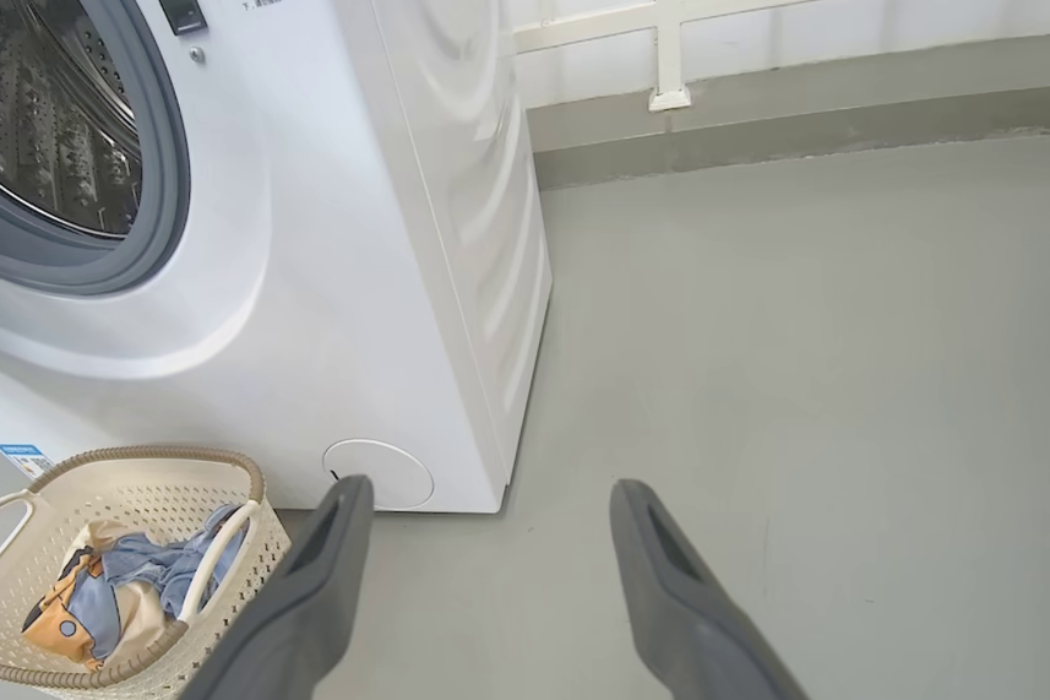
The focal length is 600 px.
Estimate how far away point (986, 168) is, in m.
0.790
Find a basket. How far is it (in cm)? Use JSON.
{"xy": [154, 487], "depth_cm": 60.1}
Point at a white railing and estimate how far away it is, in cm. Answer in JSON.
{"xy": [676, 9], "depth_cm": 92.5}
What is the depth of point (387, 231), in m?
0.366
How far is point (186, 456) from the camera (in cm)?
56.3
